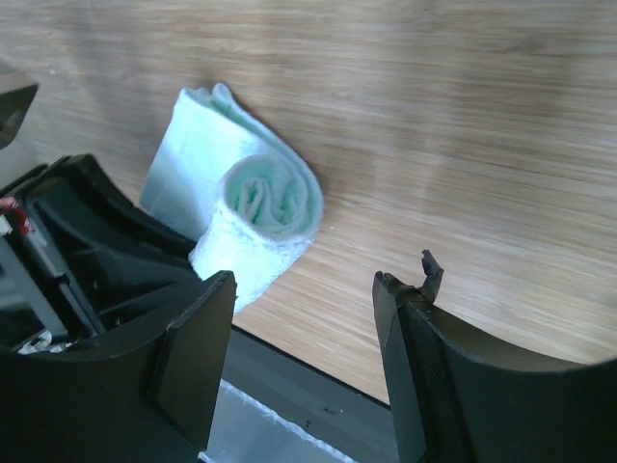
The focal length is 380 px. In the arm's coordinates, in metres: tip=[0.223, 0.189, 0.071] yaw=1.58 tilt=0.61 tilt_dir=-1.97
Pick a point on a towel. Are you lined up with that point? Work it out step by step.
Towel: pixel (228, 183)
Going straight down, the gripper lands at: (369, 207)
Offset right in the image ≈ -0.054 m
Offset up in the image ≈ 0.016 m
Image right, in the arm's axes = (cos(yaw), sin(yaw)) = (cos(1.58), sin(1.58)) = (-0.009, 1.000)
Image up, in the arm's axes = (-sin(yaw), cos(yaw)) = (-1.000, -0.009)
Move = offset right × image right + offset up × image up = -0.054 × (-0.009, 1.000) + 0.016 × (-1.000, -0.009) = (-0.016, -0.054) m
Target = tip + move = (0.223, 0.189) + (-0.016, -0.054) = (0.207, 0.135) m
Length of the move = √((-0.016)² + (-0.054)²) = 0.056 m
Lined up (within 0.02 m)? 0.056 ≥ 0.02, so no
